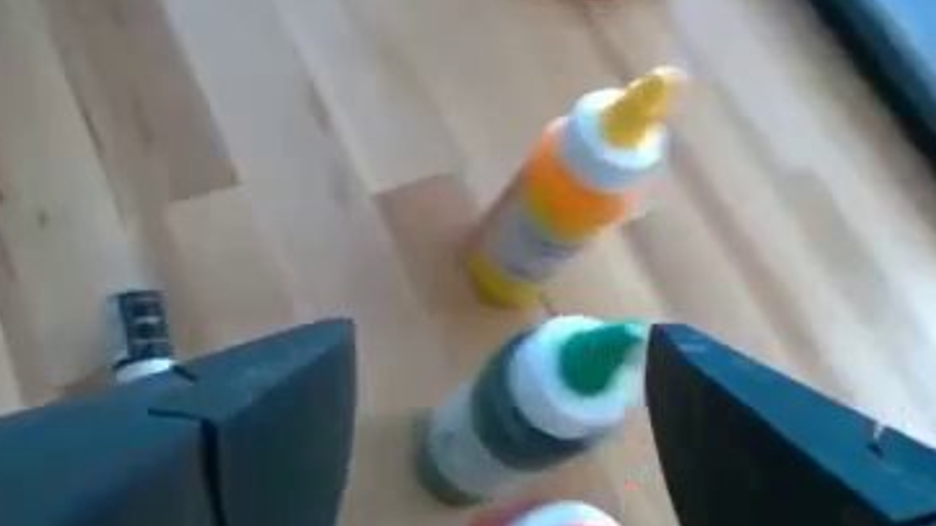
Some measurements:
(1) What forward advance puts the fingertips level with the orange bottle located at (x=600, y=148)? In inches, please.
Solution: 5.2
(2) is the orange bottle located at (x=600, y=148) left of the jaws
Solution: nope
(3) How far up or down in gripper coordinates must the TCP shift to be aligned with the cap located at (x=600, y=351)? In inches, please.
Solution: 1.6 down
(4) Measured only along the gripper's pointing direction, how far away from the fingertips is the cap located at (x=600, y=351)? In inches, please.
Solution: 2.8
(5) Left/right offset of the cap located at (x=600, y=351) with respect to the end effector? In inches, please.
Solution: 1.1 right
